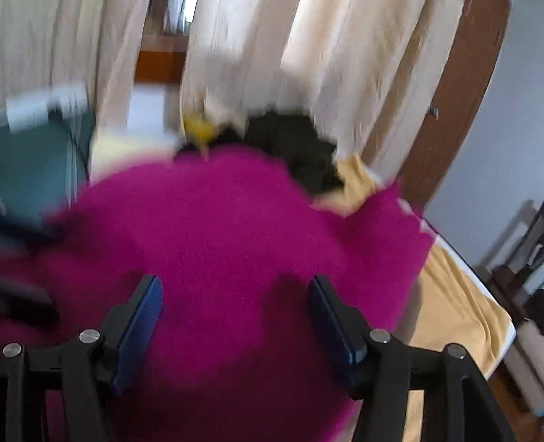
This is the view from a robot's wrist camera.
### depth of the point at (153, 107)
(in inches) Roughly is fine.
23 in

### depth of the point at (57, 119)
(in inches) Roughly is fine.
17 in

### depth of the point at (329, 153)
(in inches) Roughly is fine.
27 in

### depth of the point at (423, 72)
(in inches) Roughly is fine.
30 in

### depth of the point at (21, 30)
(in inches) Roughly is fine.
11 in

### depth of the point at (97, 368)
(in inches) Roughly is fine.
2 in

